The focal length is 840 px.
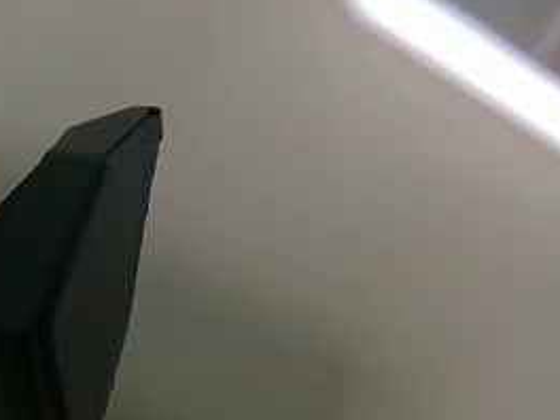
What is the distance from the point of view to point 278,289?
6.46 inches

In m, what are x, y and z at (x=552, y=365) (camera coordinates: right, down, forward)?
(0.050, 0.028, 0.154)

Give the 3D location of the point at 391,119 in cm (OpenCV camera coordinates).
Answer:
(2.2, -1.8, 16.6)

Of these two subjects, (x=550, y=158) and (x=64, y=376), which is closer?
(x=64, y=376)

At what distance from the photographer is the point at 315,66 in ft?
0.558

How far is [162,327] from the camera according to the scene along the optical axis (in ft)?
0.545

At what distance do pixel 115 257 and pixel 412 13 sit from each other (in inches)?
3.32

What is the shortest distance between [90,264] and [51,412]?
0.055 ft

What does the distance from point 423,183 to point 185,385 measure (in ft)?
0.194

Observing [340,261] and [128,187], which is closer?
[128,187]

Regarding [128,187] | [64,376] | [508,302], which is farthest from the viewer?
[508,302]

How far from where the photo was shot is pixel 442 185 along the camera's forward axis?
0.162 meters

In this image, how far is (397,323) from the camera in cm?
16.0

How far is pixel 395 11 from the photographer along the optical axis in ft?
0.536

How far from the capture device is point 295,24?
0.564ft

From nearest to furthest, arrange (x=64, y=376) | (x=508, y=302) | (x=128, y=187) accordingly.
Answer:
1. (x=64, y=376)
2. (x=128, y=187)
3. (x=508, y=302)

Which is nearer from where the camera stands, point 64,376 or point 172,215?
point 64,376

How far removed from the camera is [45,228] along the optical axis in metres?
0.093

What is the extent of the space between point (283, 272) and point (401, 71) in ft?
0.153

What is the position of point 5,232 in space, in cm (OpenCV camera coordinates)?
(-2.9, 0.2, 9.3)

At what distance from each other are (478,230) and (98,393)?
0.279ft

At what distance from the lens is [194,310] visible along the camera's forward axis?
16.6cm
